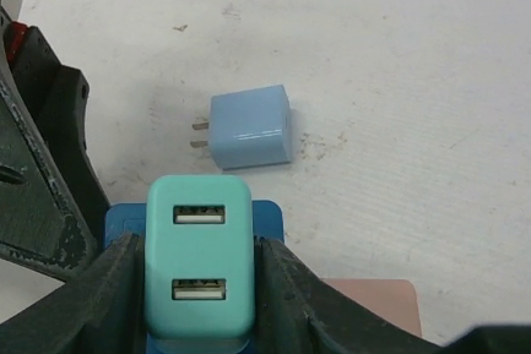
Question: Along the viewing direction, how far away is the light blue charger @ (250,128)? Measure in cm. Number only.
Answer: 29.0

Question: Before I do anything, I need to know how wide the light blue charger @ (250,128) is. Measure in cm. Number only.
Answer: 4.7

